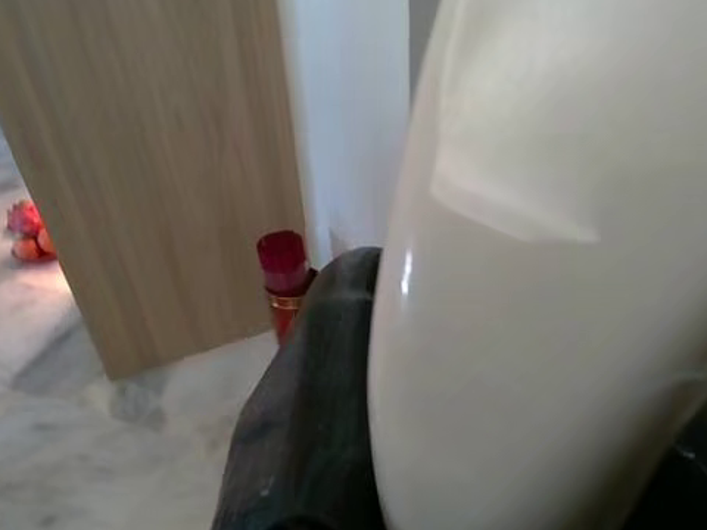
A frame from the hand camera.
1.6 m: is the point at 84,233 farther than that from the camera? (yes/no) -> No.
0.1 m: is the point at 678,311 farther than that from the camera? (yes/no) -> No.
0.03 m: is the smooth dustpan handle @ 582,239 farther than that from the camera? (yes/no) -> Yes.
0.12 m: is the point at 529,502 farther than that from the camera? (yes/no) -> No.
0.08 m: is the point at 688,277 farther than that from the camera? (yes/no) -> No.
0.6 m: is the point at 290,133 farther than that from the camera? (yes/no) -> Yes.
